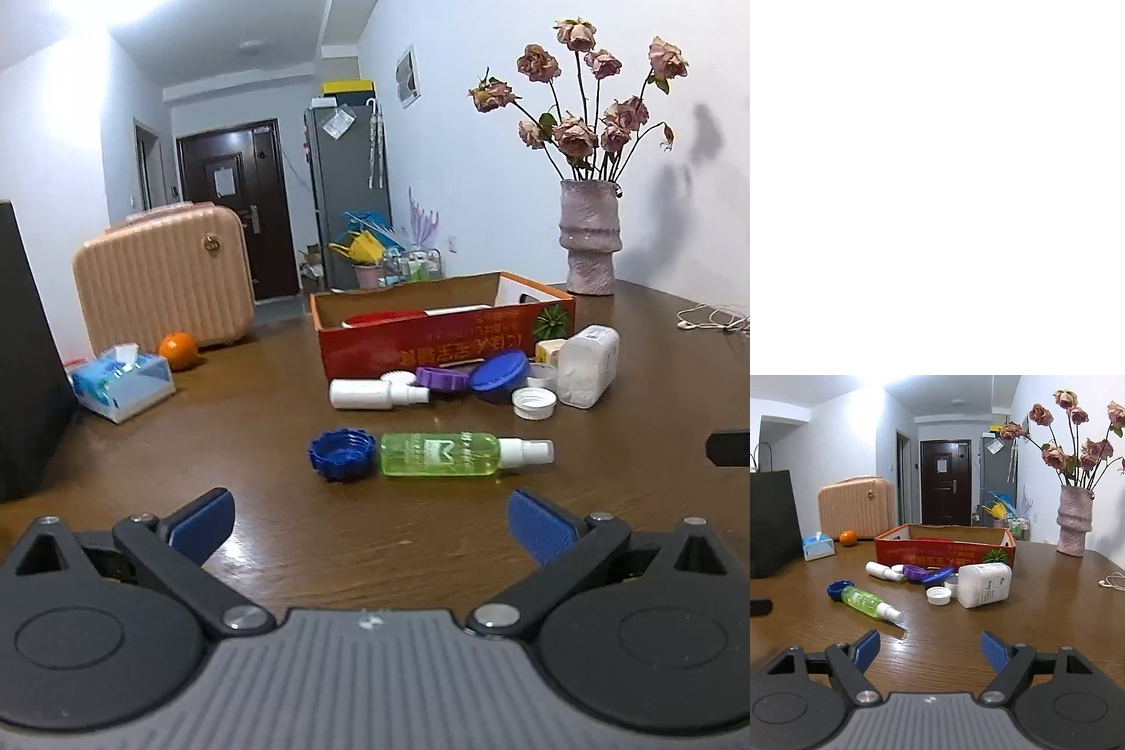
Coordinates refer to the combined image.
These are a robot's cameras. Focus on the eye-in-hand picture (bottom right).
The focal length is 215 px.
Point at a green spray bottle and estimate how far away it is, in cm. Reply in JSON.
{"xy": [865, 601], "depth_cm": 32.0}
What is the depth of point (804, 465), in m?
2.79
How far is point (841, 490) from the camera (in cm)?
72.1
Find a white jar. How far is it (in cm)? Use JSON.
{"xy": [984, 584], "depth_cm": 32.9}
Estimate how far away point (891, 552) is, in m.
0.51
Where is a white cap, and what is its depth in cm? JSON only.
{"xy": [938, 595], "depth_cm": 36.4}
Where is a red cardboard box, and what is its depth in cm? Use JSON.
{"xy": [945, 554], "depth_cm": 47.3}
